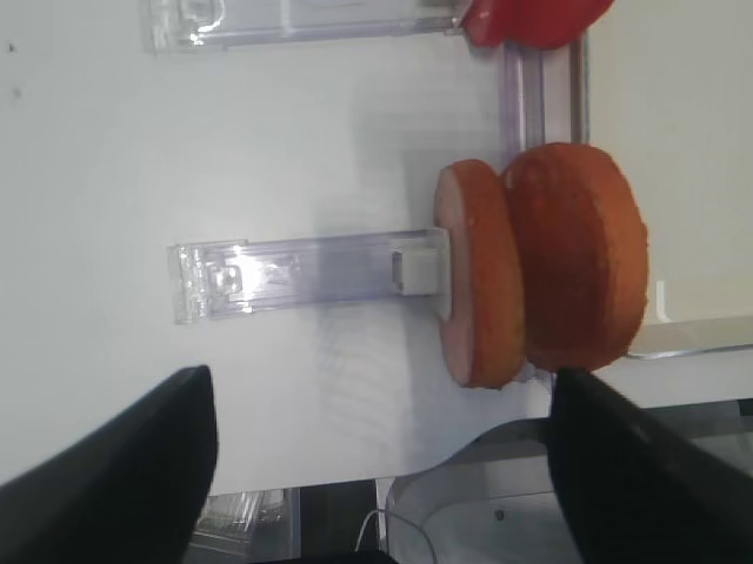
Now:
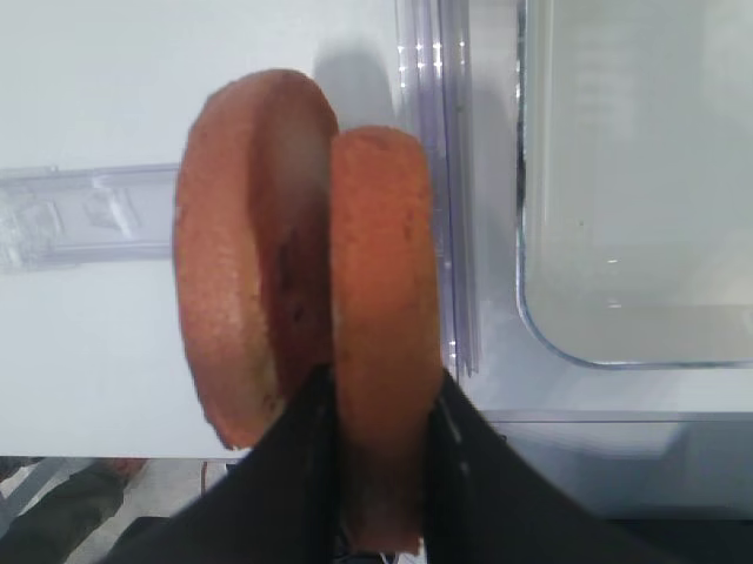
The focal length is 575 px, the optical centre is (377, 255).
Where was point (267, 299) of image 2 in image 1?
[521, 267]
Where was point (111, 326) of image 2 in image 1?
[267, 366]
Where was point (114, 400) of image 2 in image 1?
[258, 435]
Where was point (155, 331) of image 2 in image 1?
[304, 368]
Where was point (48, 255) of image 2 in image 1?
[226, 309]
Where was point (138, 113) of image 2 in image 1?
[316, 200]
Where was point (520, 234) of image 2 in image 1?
hidden
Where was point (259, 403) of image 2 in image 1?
[517, 330]
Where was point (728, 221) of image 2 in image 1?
[696, 263]
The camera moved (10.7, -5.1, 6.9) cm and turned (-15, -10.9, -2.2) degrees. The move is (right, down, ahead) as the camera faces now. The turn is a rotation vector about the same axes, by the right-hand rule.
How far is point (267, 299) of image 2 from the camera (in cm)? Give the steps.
In image 1: (521, 267)
Lens distortion: small
Without the rotation = (521, 267) rotated by (15, 10.9, 2.2) degrees = (654, 117)
Parallax in x = 654 - 267 = 387 px
Pixels from centre = 654 - 377 = 277 px
Depth = (focal length * move right - pixels from centre * move ahead) / parallax = (575 * 10.7 - 277 * 6.9) / 387 = (6152.5 - 1911.3) / 387 = 4241.2 / 387 = 11.0 cm
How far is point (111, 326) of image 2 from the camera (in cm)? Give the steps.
In image 1: (267, 366)
Lens distortion: small
Without the rotation = (267, 366) rotated by (15, 10.9, 2.2) degrees = (378, 211)
Parallax in x = 378 - 111 = 267 px
Pixels from centre = 378 - 377 = 1 px
Depth = (focal length * move right - pixels from centre * move ahead) / parallax = (575 * 10.7 - 1 * 6.9) / 267 = (6152.5 - 6.9) / 267 = 6145.6 / 267 = 23.0 cm
